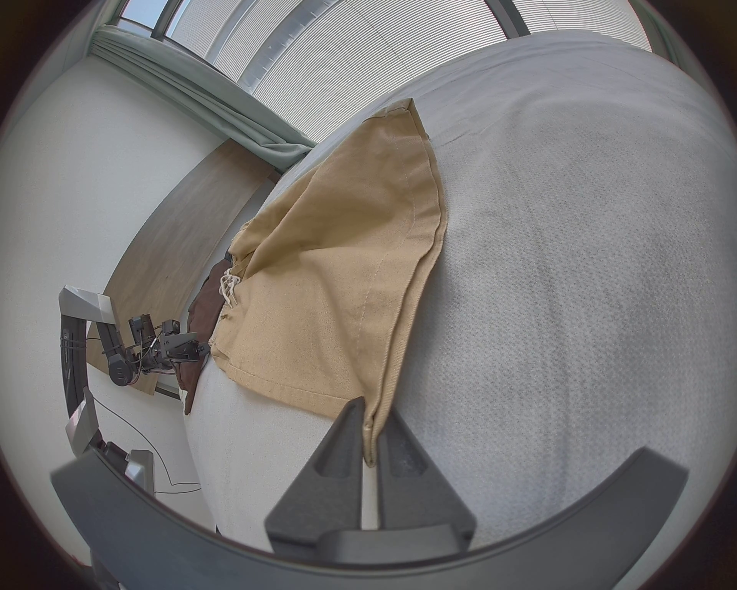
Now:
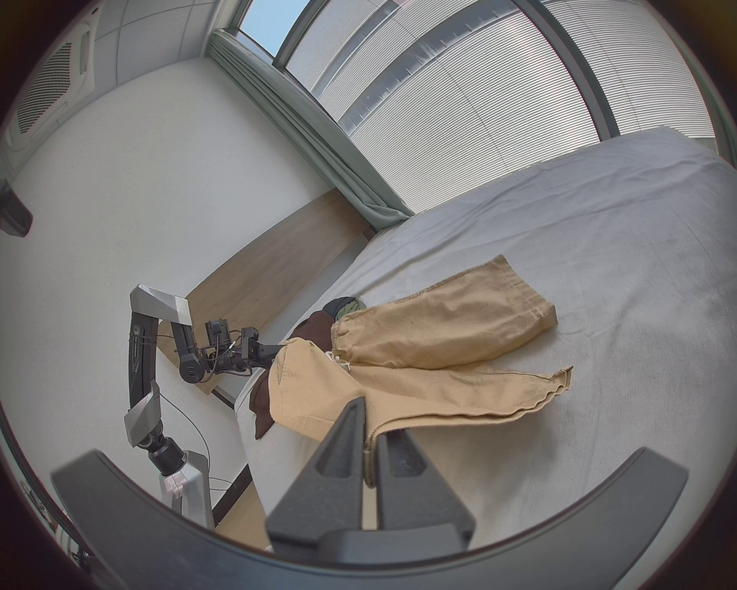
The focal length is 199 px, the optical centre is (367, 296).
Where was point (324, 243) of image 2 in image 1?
[227, 197]
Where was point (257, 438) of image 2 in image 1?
[186, 414]
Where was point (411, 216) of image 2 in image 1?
[314, 146]
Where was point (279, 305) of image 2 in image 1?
[192, 276]
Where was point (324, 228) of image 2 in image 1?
[223, 182]
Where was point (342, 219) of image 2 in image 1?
[242, 168]
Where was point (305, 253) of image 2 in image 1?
[207, 213]
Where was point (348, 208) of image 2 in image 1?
[247, 156]
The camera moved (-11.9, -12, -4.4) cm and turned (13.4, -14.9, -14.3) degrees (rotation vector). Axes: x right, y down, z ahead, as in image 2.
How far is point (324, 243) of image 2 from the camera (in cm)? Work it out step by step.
In image 1: (227, 197)
Lens distortion: too large to triangulate
Estimated depth ≈ 124.5 cm
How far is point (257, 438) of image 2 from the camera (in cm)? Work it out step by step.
In image 1: (186, 414)
Lens distortion: too large to triangulate
Estimated depth ≈ 42.8 cm
